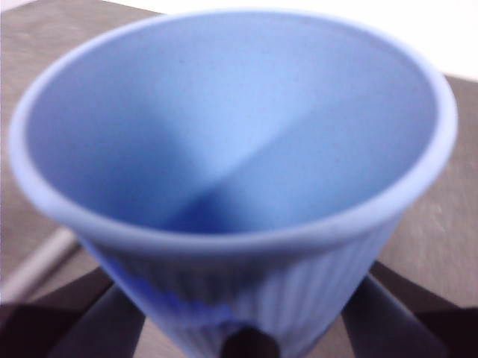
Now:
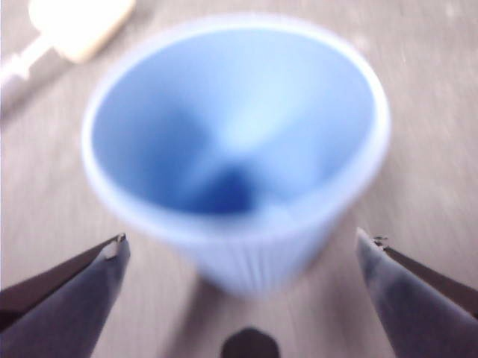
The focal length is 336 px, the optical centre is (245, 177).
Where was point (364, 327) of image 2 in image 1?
out of view
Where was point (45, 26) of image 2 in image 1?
hidden
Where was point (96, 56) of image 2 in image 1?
hidden
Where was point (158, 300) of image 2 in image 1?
out of view
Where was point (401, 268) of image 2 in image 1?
on the gripper
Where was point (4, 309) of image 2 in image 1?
on the gripper
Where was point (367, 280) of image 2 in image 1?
on the gripper
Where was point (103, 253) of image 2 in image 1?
on the gripper
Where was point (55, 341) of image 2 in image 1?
on the gripper
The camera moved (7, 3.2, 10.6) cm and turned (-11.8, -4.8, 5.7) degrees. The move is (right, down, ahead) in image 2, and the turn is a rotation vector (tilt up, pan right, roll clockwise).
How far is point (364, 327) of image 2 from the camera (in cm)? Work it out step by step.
Same point in image 1: out of view, so can't triangulate
Depth ≈ 15.6 cm
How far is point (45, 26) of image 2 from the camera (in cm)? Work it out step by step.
Same point in image 1: hidden, so can't triangulate
Depth ≈ 23.9 cm
